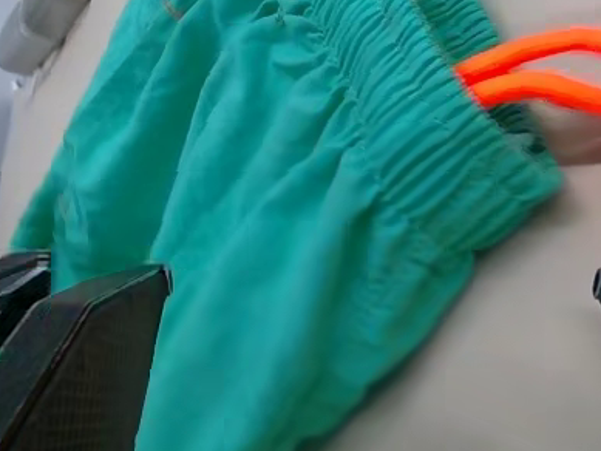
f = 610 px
Q1. Say which is more distant from the camera: pixel (431, 87) or pixel (142, 318).
A1. pixel (431, 87)

